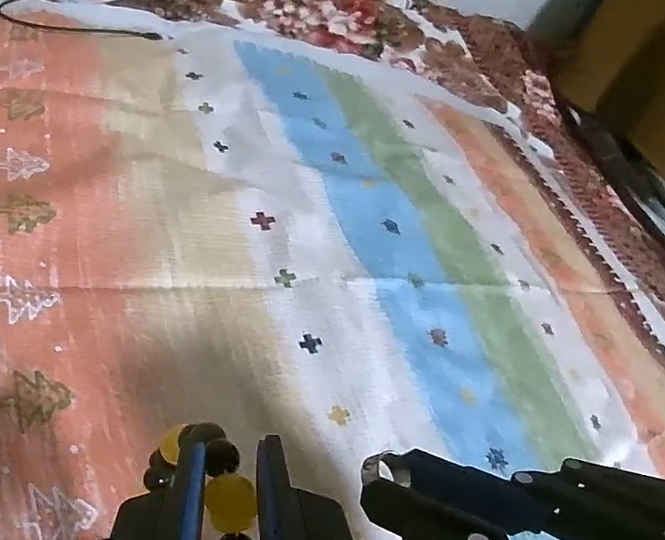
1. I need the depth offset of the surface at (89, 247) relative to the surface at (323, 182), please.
That's about -7 in.
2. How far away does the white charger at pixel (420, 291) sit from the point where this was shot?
The camera can't see the white charger from here.
